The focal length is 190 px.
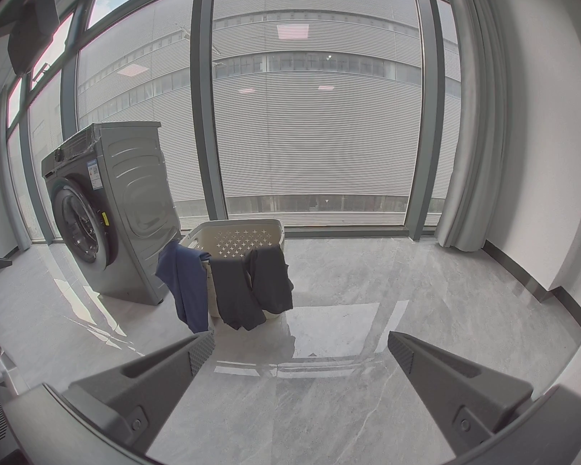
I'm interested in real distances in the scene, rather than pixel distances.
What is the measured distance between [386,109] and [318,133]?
49.9cm

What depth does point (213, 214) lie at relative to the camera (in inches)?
48.25

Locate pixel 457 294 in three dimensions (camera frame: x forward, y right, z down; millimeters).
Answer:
(744, 879, 322)

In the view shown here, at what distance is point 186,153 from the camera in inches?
46.06

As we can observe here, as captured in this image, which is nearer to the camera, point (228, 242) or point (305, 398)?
point (305, 398)

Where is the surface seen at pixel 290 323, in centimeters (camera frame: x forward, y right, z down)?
(71.2, -0.1, 36.9)

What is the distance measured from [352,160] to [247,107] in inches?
30.73

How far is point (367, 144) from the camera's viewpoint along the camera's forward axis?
115.0 cm

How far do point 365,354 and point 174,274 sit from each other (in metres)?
0.714

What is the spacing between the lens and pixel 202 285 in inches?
22.41

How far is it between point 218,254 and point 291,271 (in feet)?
1.313

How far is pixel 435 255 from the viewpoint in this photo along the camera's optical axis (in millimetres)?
1087

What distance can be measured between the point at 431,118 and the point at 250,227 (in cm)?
131.9

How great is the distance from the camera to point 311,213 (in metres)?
1.386

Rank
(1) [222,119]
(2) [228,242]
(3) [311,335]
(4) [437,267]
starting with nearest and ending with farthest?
(3) [311,335] → (2) [228,242] → (4) [437,267] → (1) [222,119]

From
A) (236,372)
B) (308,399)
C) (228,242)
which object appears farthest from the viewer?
(228,242)

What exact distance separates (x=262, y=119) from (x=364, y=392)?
1.454 meters

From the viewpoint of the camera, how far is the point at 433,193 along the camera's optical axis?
1.178 metres

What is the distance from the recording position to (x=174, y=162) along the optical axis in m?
1.197

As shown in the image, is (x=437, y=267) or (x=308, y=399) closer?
(x=308, y=399)

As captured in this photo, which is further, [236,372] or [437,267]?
[437,267]

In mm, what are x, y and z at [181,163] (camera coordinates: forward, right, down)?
(1204, -790, -499)

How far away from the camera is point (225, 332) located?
673 millimetres
